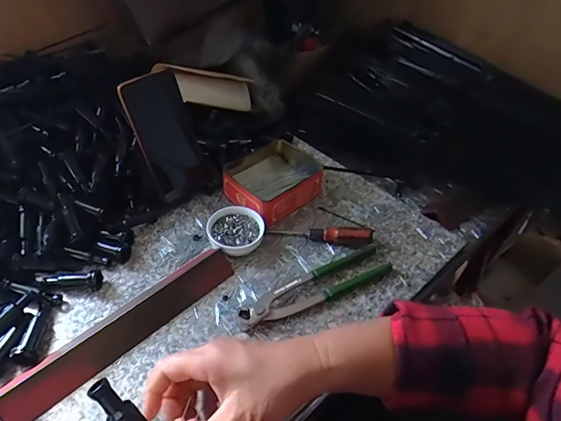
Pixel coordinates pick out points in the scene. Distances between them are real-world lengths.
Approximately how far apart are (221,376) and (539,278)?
144.5 centimetres

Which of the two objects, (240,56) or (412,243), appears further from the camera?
(240,56)

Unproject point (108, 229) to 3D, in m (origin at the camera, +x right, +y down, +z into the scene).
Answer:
(-0.224, 0.024, 0.471)

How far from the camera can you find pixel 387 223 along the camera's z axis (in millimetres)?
544

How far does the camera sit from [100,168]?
49.4 cm

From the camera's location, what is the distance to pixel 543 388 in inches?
11.67

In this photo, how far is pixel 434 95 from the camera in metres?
0.648

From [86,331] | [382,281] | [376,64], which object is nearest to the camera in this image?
[86,331]

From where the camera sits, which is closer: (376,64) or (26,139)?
(26,139)

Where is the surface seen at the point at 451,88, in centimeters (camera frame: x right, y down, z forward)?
(28.4, -20.4, 65.3)

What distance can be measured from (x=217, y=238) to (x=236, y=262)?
1.51 inches

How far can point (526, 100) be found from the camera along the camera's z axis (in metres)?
0.645

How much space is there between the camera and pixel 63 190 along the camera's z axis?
1.565ft

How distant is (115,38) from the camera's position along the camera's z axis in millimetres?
607

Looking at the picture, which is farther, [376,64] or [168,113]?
[376,64]

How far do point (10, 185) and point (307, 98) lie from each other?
50.8 cm

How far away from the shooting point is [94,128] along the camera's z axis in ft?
1.690

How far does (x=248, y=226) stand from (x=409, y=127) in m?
0.337

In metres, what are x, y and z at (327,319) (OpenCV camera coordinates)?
(0.052, 0.122, 0.427)

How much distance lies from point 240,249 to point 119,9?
1.447 ft

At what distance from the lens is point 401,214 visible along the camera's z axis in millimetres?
558

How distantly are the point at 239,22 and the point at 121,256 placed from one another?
493 mm

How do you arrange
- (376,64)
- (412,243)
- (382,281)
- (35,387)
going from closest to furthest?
1. (35,387)
2. (382,281)
3. (412,243)
4. (376,64)
